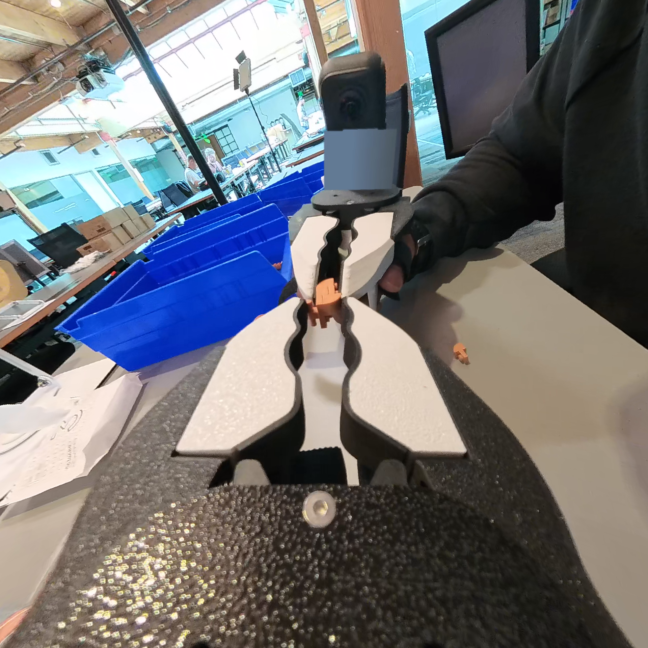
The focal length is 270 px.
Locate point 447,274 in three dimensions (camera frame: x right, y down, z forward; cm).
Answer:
(14.2, -5.6, 31.2)

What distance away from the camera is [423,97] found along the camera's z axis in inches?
151.87

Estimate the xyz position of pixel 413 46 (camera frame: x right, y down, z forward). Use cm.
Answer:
(112.4, -348.8, 341.2)

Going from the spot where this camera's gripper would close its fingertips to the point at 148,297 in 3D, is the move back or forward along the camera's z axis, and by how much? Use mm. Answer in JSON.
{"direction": "forward", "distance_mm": 173}

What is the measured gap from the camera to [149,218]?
281.5 cm

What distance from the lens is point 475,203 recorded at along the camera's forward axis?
297 mm

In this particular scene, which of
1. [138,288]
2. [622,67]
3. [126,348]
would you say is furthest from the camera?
[138,288]

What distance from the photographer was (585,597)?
43mm

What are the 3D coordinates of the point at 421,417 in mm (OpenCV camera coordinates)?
(25, 24, 70)

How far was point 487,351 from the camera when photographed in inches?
8.56

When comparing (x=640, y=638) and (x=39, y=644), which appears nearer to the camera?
(x=39, y=644)

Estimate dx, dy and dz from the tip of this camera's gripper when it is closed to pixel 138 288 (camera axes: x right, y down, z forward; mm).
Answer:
(-323, -52, 333)

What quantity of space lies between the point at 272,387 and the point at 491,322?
228 millimetres

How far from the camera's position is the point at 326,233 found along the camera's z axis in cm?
18.5

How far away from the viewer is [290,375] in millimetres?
82

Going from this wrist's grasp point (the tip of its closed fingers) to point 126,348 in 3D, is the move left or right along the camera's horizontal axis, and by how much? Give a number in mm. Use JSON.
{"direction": "left", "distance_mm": 266}

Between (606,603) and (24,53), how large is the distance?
7309 mm

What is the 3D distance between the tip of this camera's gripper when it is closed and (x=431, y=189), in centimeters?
24.9

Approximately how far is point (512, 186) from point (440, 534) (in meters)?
0.371

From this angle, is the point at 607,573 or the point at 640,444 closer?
the point at 607,573

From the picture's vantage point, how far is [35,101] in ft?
14.603

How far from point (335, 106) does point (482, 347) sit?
0.213 m

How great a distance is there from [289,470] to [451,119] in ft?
3.200

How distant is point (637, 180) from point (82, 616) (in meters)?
0.329

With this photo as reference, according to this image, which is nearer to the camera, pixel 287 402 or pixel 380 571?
pixel 380 571

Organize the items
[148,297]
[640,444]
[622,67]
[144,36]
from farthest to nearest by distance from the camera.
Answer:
[144,36], [148,297], [622,67], [640,444]

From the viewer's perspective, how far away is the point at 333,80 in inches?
7.05
